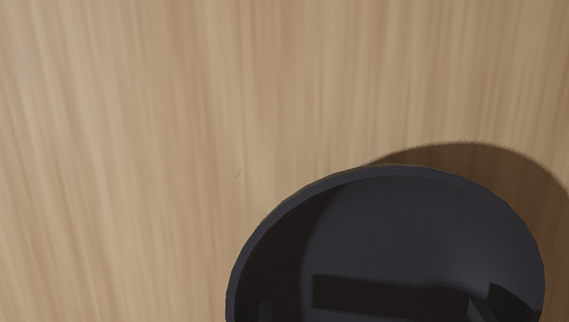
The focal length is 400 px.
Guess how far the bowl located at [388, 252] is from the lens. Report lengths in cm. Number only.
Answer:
15.5
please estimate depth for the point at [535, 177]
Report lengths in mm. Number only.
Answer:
149
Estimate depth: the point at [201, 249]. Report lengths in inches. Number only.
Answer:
6.2
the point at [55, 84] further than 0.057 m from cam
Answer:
yes
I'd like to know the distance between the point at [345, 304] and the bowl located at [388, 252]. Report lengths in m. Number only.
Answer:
0.029
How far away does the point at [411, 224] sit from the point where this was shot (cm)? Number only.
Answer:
15.1
